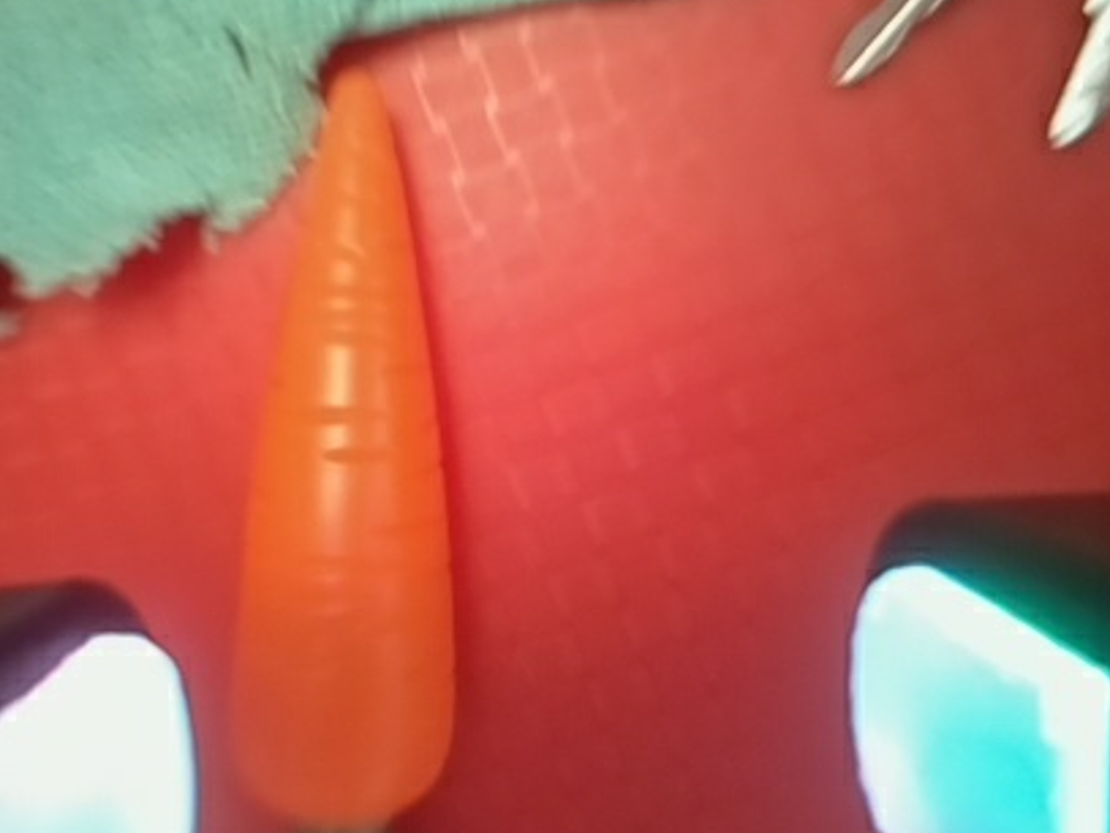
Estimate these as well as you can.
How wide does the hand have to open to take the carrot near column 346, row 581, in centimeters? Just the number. 2.4
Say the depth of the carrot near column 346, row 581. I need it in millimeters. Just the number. 112
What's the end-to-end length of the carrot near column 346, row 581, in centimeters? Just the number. 9.8
